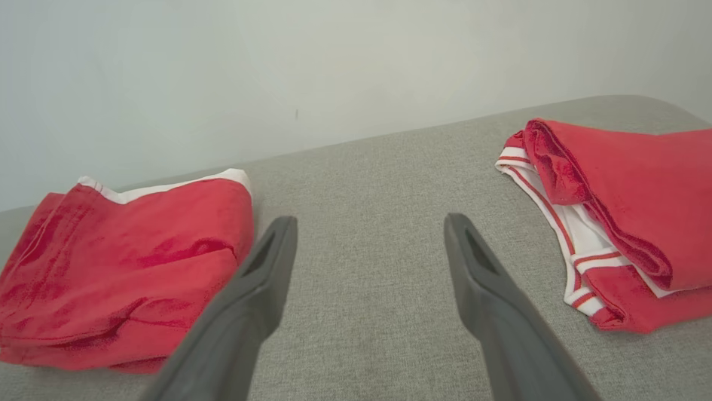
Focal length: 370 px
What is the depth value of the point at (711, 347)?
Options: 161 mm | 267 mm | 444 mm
161 mm
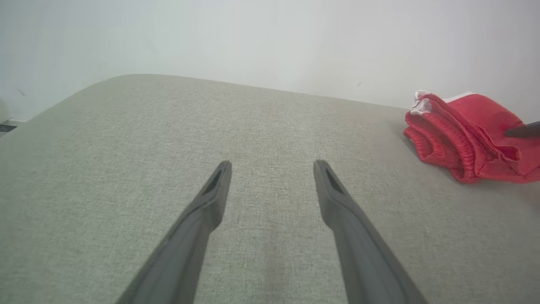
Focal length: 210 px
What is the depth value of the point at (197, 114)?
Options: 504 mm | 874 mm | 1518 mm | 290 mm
290 mm
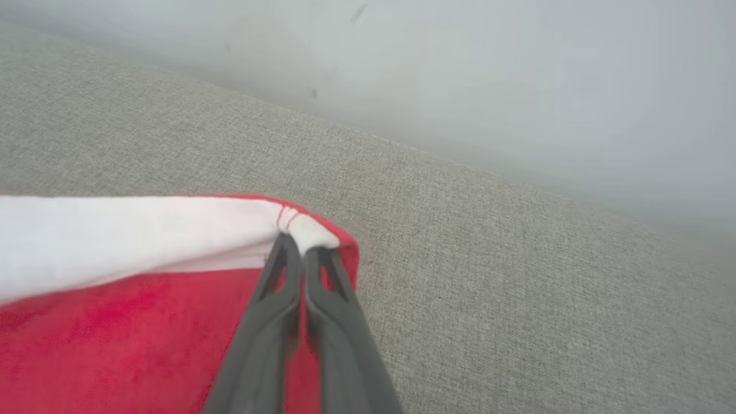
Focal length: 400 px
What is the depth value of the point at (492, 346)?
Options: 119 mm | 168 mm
168 mm
